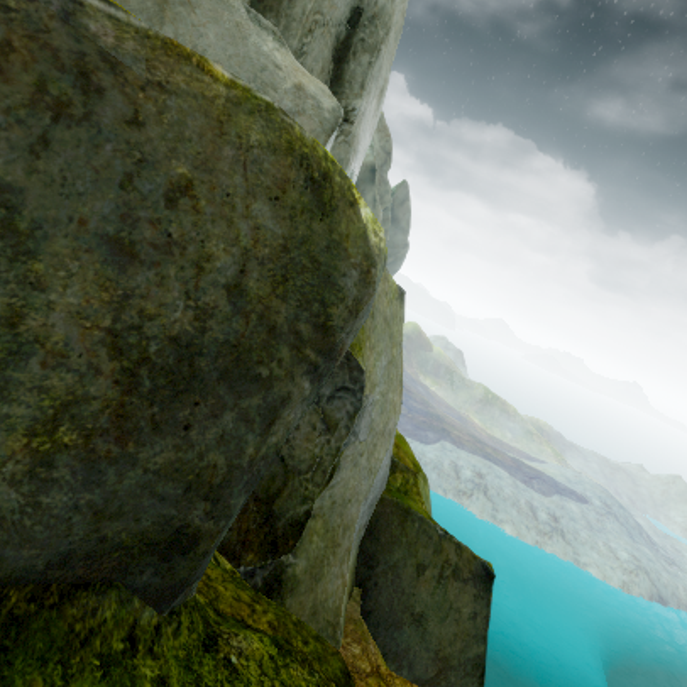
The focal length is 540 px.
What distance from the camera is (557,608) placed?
4485cm

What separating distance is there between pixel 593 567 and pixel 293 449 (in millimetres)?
50705

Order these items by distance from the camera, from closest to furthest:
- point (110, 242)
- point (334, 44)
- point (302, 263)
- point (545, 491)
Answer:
point (110, 242) → point (302, 263) → point (334, 44) → point (545, 491)

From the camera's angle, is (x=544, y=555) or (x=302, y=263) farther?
(x=544, y=555)

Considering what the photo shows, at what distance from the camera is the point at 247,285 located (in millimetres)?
1155

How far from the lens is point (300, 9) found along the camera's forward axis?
9689mm

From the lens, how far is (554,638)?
135 feet

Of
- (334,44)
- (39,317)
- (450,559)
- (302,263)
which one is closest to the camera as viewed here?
(39,317)

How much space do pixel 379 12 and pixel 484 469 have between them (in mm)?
48984

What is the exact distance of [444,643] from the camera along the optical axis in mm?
12515

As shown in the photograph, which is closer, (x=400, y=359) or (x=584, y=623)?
(x=400, y=359)

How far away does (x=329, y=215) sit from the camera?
130 cm

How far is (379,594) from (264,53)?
10531 millimetres

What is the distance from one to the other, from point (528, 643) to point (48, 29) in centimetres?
4611

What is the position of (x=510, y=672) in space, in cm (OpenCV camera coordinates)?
(1064, 2132, 3970)

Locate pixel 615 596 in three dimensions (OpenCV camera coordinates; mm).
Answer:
(22099, 20516, 50198)

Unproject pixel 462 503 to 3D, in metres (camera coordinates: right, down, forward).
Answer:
(10.33, 13.93, 51.76)

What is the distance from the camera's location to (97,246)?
0.93 meters

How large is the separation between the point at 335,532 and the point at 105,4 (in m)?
9.74

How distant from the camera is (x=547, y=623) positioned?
42.1 meters

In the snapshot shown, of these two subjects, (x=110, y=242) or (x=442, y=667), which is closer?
(x=110, y=242)

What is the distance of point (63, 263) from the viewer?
2.96 ft

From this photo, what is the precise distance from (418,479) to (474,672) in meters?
4.00
